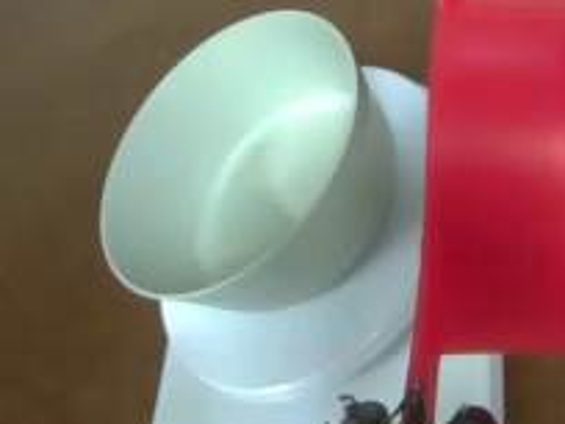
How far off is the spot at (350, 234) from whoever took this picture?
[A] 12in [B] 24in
[A]
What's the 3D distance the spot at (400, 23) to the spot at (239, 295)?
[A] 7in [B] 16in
[A]
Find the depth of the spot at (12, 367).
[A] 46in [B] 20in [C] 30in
[B]
